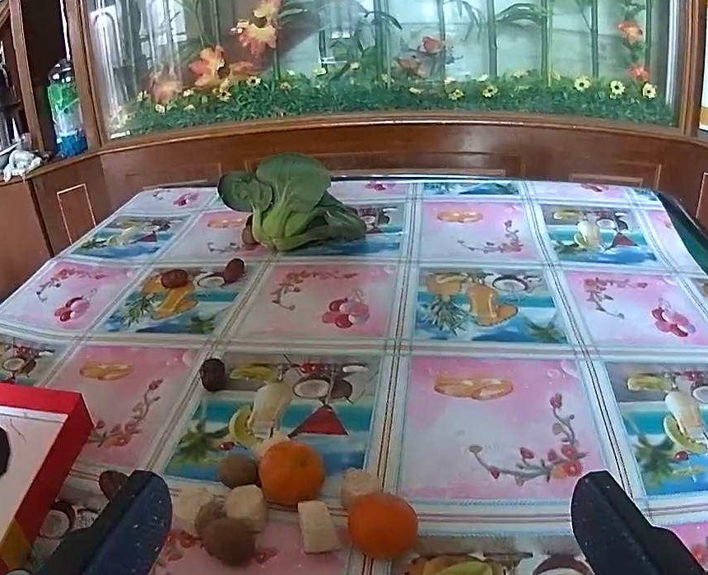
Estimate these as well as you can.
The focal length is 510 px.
Is the distance from the camera to the spot at pixel (287, 426) greater than the distance to the spot at pixel (331, 132)?
1) No
2) Yes
1
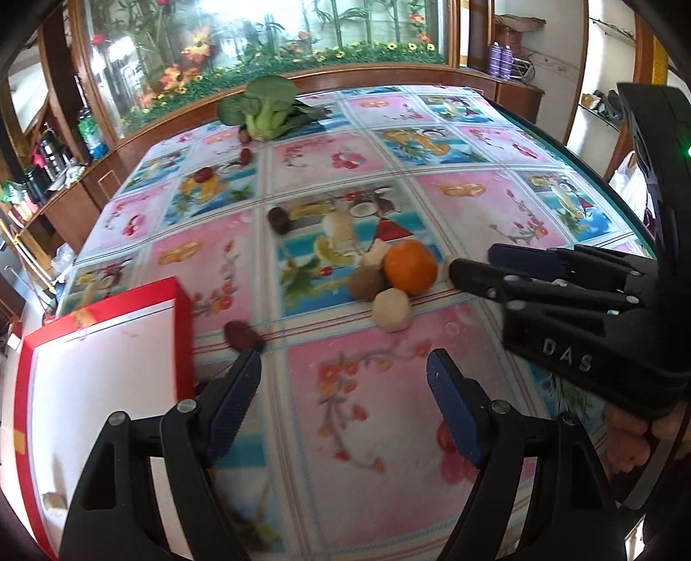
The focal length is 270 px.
Is the distance from the camera to the spot at pixel (271, 491) greater than the distance to the spot at pixel (331, 133)?
1) Yes
2) No
2
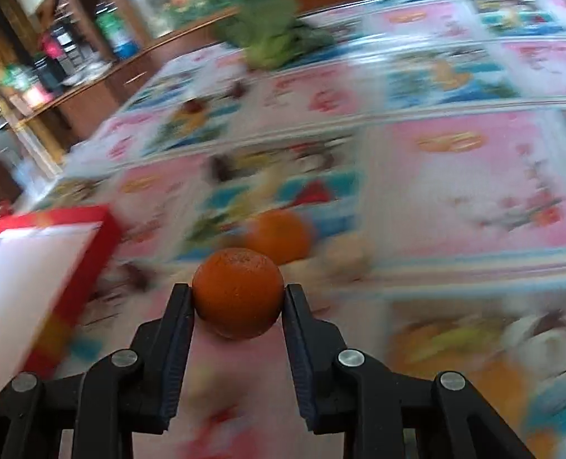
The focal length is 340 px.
Is the distance from the camera to the spot at pixel (188, 42) greater than the distance to the spot at pixel (142, 427)?
1) Yes
2) No
1
